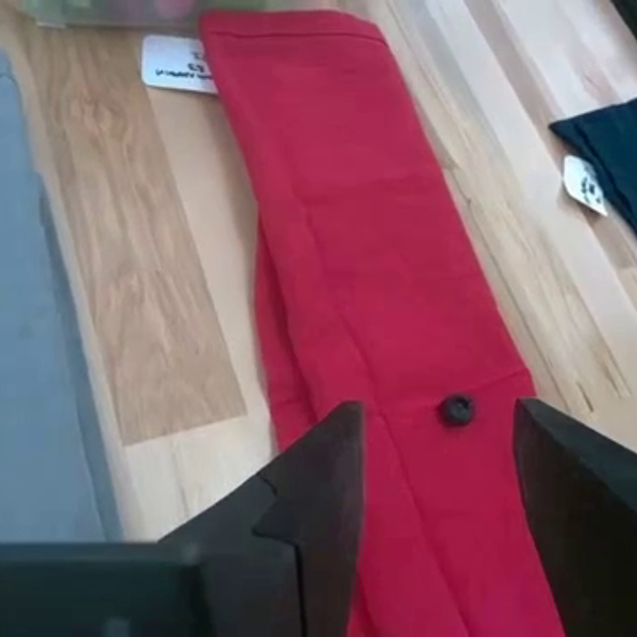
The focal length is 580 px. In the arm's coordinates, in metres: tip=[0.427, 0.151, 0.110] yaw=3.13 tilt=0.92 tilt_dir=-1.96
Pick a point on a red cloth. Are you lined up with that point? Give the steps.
Red cloth: at (381, 330)
Spot straight below the gripper: (268, 511)
Error right in the picture: about 0.044 m
Error up in the picture: about 0.082 m
Picture right, in the arm's axes = (cos(yaw), sin(yaw)) = (cos(3.13), sin(3.13)) = (-1.000, 0.012)
Picture up, in the arm's axes = (-sin(yaw), cos(yaw)) = (-0.012, -1.000)
Move = error right * picture right + error up * picture up = 0.044 * (-1.000, 0.012) + 0.082 * (-0.012, -1.000) = (-0.045, -0.081) m
Goal = tip + move = (0.427, 0.151) + (-0.045, -0.081) = (0.382, 0.070) m
Length of the move = sqrt((-0.045)^2 + (-0.081)^2) = 0.093 m
Lined up (within 0.02 m)? 0.093 >= 0.02, so no
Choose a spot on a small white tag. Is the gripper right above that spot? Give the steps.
Small white tag: at (174, 64)
Spot straight below the gripper: (268, 511)
Error right in the picture: about -0.065 m
Error up in the picture: about 0.209 m
Picture right, in the arm's axes = (cos(yaw), sin(yaw)) = (cos(3.13), sin(3.13)) = (-1.000, 0.012)
Picture up, in the arm's axes = (-sin(yaw), cos(yaw)) = (-0.012, -1.000)
Move = error right * picture right + error up * picture up = -0.065 * (-1.000, 0.012) + 0.209 * (-0.012, -1.000) = (0.062, -0.210) m
Goal = tip + move = (0.427, 0.151) + (0.062, -0.210) = (0.489, -0.059) m
Length of the move = sqrt(0.062^2 + (-0.210)^2) = 0.219 m
Lined up (within 0.02 m)? 0.219 >= 0.02, so no
